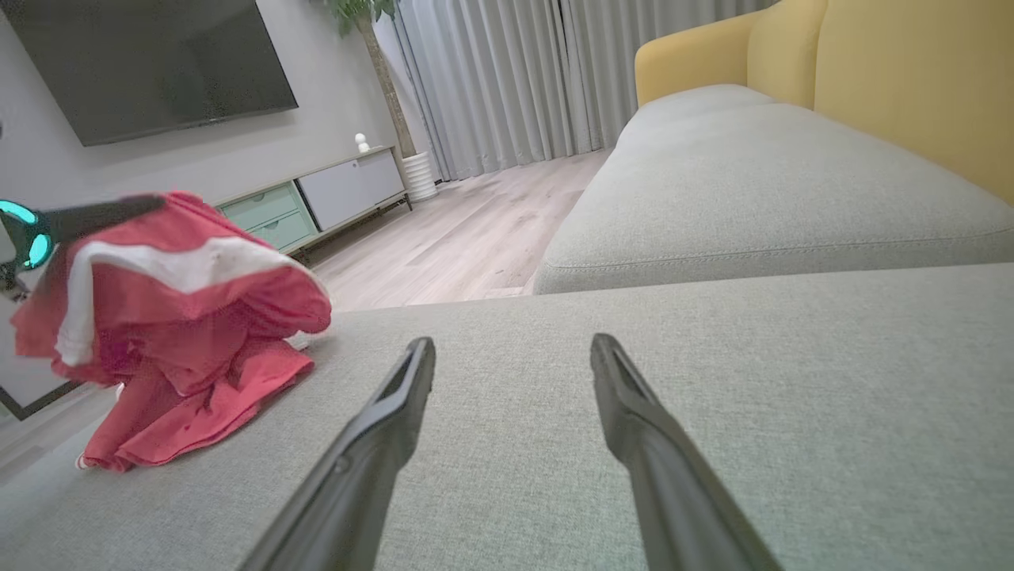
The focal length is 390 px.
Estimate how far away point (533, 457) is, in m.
0.197
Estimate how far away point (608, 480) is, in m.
0.175
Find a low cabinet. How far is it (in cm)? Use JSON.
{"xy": [333, 199], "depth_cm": 237.4}
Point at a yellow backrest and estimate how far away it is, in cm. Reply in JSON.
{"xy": [911, 72], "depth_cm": 61.4}
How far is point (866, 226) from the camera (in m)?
0.406
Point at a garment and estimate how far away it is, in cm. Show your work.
Location: (175, 317)
Edges: (79, 231), (242, 426)
Size in pixels = sqrt((242 - 79)^2 + (426 - 231)^2) = 254 px
Actual size ≈ 18.4 cm
Depth = focal length * actual size / size in pixels = 390 * 18.4 / 254 = 28.3 cm
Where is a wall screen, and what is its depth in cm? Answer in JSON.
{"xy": [151, 63], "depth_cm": 175.8}
